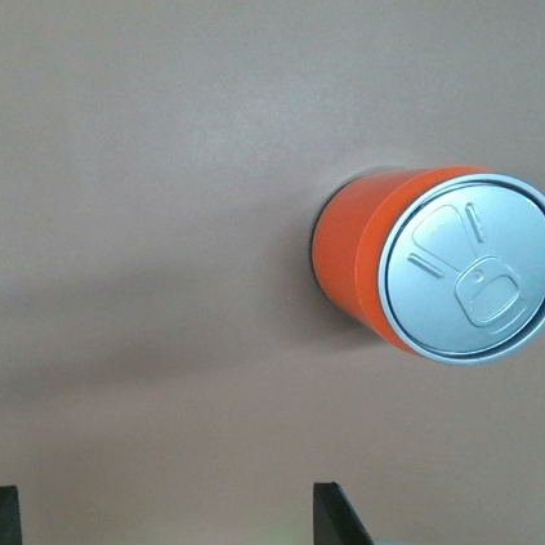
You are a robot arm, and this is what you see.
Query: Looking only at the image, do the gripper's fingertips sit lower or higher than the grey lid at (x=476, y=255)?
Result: lower
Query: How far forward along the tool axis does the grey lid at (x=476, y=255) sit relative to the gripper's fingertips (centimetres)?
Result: 26.6 centimetres
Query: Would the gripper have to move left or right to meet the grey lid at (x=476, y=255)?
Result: right
